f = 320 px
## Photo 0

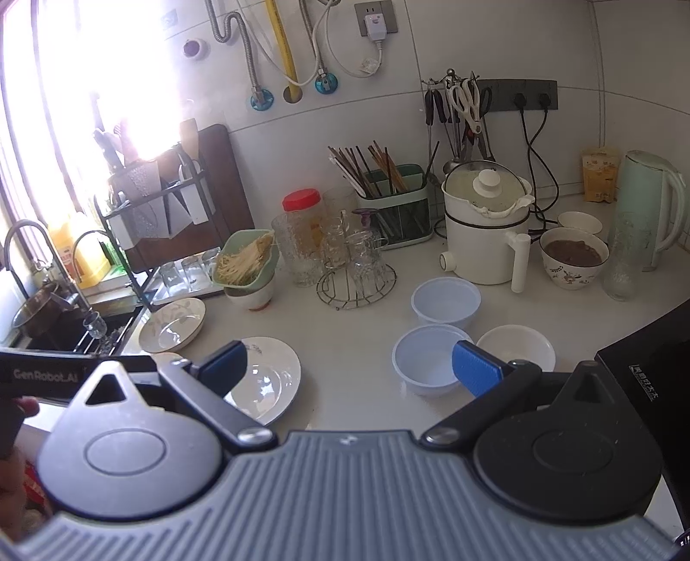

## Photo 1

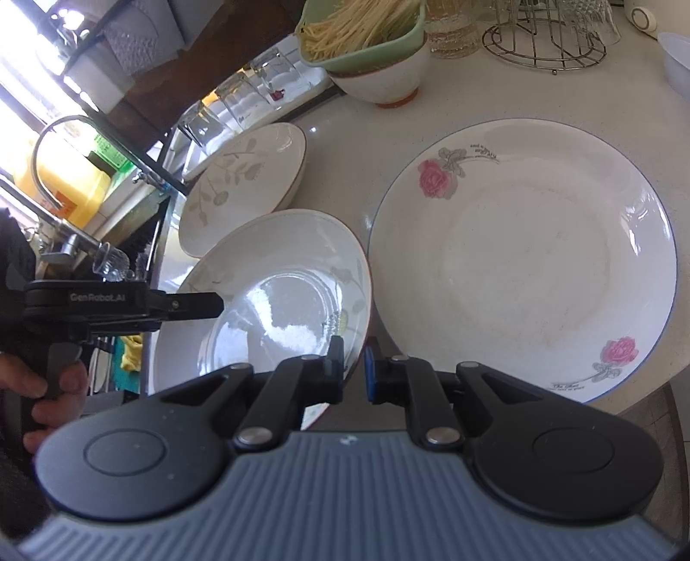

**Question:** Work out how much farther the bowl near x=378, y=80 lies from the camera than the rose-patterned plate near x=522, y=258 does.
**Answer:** About 7.9 centimeters.

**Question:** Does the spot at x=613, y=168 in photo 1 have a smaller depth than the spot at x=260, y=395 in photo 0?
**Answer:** Yes.

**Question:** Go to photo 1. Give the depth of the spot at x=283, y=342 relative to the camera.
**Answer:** About 18.3 centimeters.

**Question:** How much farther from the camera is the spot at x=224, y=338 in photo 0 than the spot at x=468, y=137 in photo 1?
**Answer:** 39.7 centimeters.

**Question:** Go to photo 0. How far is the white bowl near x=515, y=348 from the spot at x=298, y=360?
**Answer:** About 33.5 centimeters.

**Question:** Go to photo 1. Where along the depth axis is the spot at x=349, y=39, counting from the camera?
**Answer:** About 25.5 centimeters.

